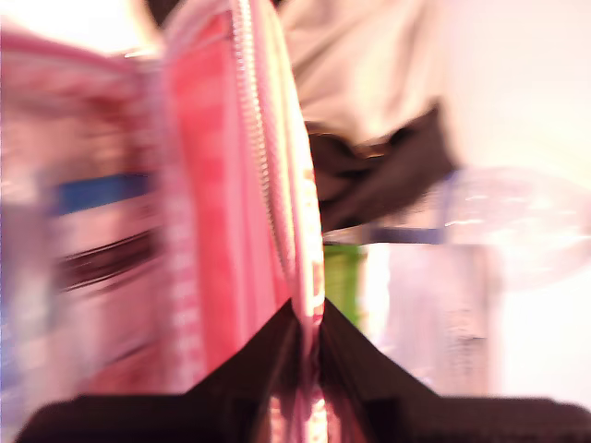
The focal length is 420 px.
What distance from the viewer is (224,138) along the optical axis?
7.17 inches

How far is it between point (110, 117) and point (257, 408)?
19.9 centimetres

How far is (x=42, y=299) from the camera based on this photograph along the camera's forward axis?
0.620 ft

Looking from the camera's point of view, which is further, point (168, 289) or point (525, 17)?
point (525, 17)

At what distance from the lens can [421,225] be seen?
0.496 m

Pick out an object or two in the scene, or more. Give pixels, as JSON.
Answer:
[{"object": "zipper", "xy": [253, 139]}]

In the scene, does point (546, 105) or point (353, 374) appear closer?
point (353, 374)

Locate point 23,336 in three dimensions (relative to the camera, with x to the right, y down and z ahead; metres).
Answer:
(-0.121, 0.049, 0.182)

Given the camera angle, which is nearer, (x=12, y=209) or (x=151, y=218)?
(x=12, y=209)

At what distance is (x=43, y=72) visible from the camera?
0.198 metres

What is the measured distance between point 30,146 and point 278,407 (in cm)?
17.3

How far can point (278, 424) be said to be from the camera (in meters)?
0.093

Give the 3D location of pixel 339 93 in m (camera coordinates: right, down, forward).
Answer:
(0.036, -0.124, 0.399)

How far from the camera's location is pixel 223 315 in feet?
0.677

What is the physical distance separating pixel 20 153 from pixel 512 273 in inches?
18.92

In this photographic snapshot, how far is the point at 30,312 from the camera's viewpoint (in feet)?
0.606

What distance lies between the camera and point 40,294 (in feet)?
0.618

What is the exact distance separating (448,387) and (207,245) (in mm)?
287
